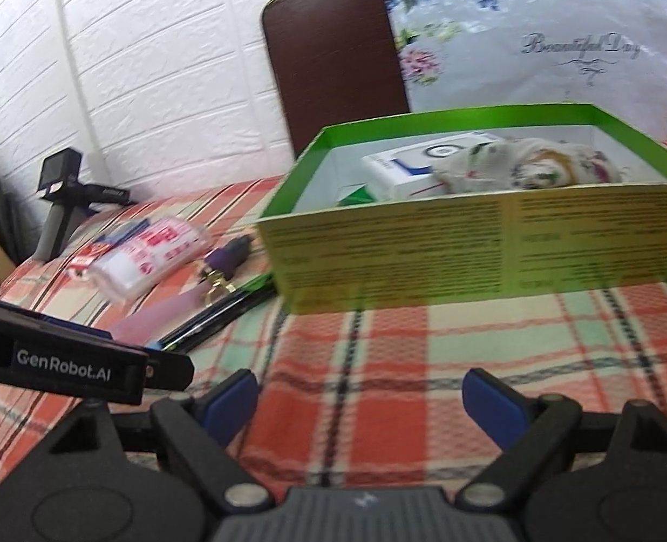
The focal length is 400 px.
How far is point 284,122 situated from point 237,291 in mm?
335

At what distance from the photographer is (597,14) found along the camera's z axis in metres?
0.339

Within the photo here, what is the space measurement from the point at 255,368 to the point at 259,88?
0.431m

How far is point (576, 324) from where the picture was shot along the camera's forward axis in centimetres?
18.1

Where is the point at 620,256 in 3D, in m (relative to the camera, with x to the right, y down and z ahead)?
(0.161, -0.010, 0.185)

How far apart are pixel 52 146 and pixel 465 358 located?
81.1 cm

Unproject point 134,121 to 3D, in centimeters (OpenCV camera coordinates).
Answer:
(-33.0, -24.5, 57.1)

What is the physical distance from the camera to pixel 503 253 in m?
0.200

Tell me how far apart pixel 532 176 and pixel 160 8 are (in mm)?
577

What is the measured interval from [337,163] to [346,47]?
0.580 feet

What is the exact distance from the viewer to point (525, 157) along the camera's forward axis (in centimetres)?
19.0

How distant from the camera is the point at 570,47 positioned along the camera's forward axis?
374 mm

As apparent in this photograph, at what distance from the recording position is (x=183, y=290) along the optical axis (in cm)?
31.6

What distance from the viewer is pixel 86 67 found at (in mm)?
529

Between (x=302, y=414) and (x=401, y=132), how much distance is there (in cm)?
28.6

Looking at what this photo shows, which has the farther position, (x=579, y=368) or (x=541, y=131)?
(x=541, y=131)

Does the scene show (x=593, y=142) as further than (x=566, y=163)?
Yes

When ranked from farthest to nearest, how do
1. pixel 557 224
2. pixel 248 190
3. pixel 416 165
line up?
pixel 248 190, pixel 416 165, pixel 557 224

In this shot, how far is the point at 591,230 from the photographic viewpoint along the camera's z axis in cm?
18.1

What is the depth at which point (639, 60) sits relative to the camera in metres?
0.350

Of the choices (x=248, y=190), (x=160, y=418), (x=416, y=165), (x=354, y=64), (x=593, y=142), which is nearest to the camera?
(x=160, y=418)

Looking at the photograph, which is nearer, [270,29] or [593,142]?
[593,142]

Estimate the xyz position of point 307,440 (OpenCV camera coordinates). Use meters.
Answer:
(-0.012, 0.074, 0.166)
